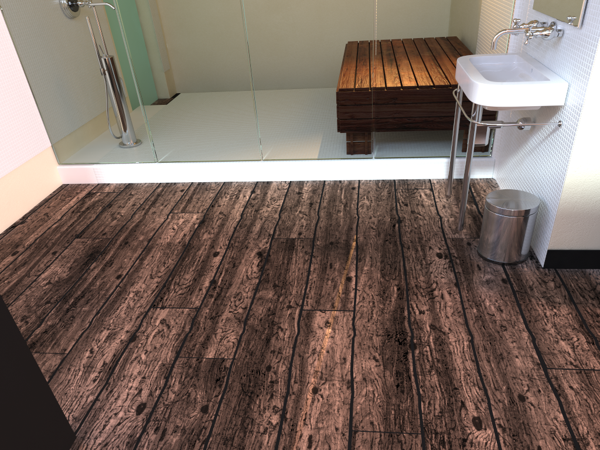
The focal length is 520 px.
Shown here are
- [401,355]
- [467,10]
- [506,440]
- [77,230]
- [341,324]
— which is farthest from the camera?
[77,230]

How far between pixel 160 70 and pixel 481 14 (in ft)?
5.81

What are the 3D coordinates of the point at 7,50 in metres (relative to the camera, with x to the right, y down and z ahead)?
(-1.66, -1.11, 2.95)

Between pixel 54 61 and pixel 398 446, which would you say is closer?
pixel 398 446

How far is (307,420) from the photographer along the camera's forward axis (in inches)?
64.1

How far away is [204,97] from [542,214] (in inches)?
76.4

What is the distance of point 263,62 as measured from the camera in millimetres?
2903

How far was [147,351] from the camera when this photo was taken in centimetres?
194

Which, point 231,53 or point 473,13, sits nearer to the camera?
point 473,13

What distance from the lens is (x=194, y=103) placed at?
10.1 ft

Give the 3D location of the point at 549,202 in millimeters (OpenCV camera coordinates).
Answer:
(1041, -181, 2164)

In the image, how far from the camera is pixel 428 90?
2889 millimetres

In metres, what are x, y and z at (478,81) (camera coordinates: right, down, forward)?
(0.71, -0.65, 2.06)

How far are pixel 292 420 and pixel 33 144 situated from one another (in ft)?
8.16

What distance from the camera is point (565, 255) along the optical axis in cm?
219

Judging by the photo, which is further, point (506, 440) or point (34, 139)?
point (34, 139)

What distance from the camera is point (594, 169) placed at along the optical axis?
1.97m

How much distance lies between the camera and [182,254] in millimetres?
2542

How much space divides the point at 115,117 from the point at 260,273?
1551 millimetres

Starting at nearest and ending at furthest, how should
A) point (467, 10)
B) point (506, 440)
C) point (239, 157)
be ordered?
1. point (506, 440)
2. point (467, 10)
3. point (239, 157)

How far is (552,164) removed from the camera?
2139 millimetres

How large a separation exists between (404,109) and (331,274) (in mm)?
1202

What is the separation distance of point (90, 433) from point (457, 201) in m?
2.13
